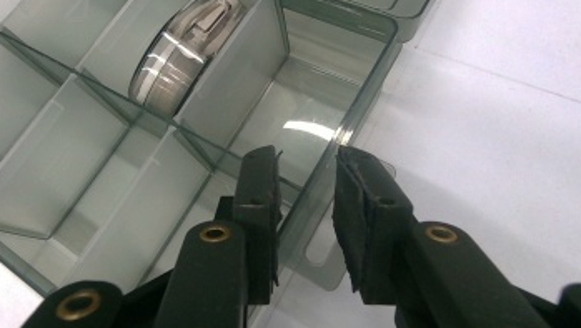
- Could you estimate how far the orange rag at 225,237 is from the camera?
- no orange rag in view
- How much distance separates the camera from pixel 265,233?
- 7.4 centimetres
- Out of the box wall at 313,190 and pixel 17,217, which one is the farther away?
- pixel 17,217
